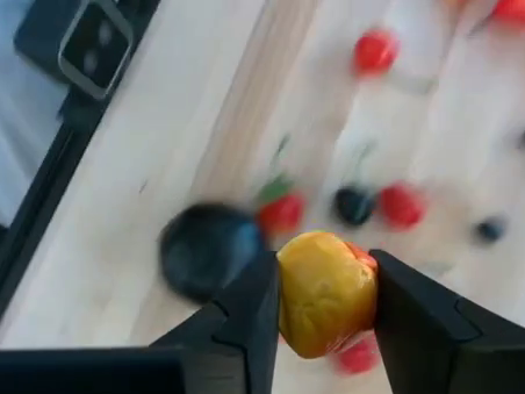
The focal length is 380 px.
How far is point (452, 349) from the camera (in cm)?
6.4
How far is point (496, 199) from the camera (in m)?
0.227
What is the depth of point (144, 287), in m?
0.216
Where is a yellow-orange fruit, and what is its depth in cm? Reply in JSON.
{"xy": [323, 294], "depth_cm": 9.2}
